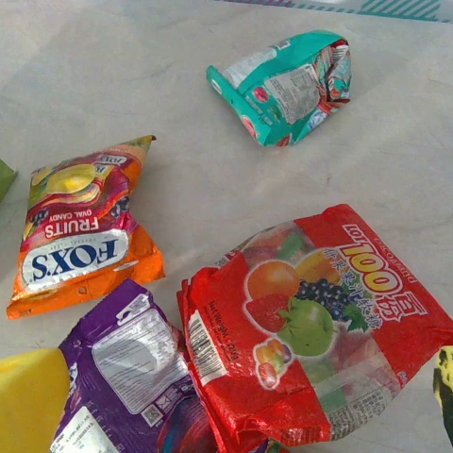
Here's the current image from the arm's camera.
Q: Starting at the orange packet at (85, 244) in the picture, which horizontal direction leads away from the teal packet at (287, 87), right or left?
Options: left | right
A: left
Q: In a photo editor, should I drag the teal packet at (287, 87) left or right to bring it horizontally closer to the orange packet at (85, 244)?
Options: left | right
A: left
